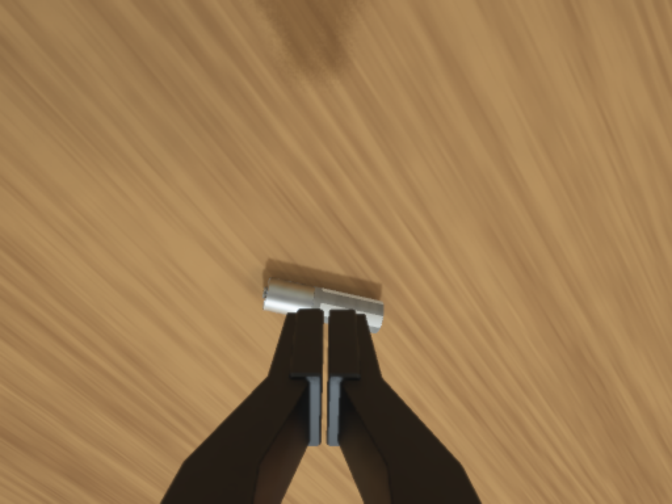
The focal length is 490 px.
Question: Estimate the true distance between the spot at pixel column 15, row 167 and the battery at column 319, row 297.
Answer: approx. 12.6 centimetres

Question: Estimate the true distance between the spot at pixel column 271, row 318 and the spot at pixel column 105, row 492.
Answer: approx. 15.3 centimetres

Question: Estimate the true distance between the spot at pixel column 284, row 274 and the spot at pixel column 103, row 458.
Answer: approx. 15.0 centimetres

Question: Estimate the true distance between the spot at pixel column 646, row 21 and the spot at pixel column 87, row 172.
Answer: approx. 20.7 centimetres

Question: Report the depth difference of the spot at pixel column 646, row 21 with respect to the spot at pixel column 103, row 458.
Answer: approx. -9.2 centimetres

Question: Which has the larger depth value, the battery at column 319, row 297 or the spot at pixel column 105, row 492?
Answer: the spot at pixel column 105, row 492

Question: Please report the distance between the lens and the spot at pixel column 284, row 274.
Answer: approx. 20.8 centimetres

